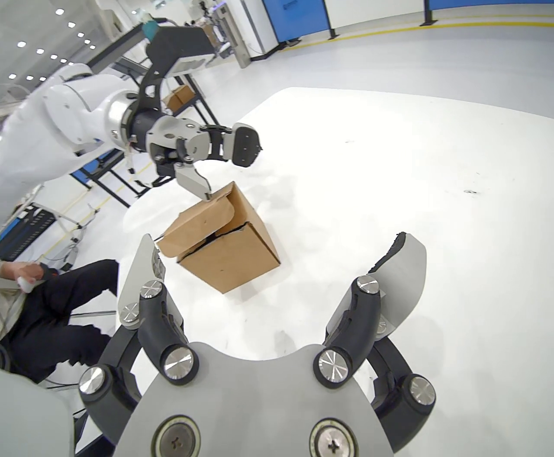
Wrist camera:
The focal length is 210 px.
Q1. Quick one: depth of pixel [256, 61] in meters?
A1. Around 3.24 meters.

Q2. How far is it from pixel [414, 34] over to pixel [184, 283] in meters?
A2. 2.62 meters

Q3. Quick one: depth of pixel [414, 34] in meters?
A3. 1.69 meters or so.

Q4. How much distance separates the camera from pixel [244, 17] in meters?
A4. Its depth is about 2.65 meters.

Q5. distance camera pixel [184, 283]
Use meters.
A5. About 0.30 meters from the camera.

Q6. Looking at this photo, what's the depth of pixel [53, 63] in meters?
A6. It's roughly 3.49 meters from the lens.

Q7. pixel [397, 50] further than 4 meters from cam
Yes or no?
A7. no

